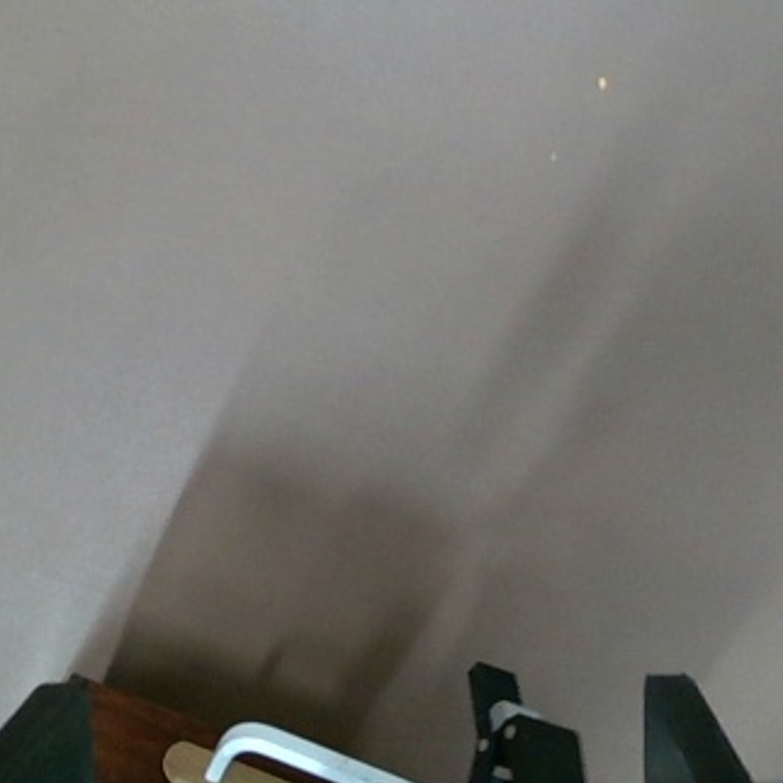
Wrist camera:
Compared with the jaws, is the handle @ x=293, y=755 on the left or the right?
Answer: Left
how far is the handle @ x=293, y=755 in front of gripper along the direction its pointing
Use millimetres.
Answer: Approximately 265 millimetres
